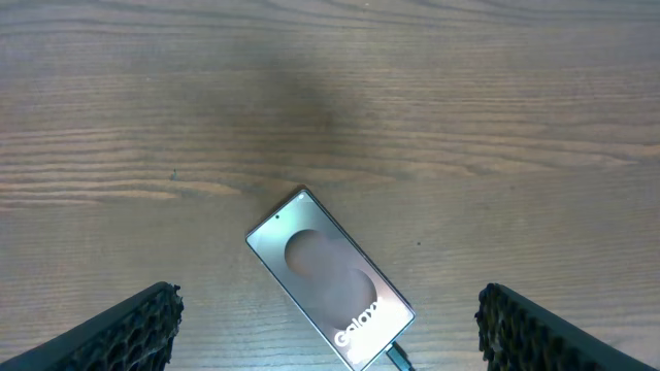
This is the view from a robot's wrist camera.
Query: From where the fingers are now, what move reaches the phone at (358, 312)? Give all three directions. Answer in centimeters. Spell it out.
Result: two centimetres to the right, seventeen centimetres down, sixteen centimetres forward
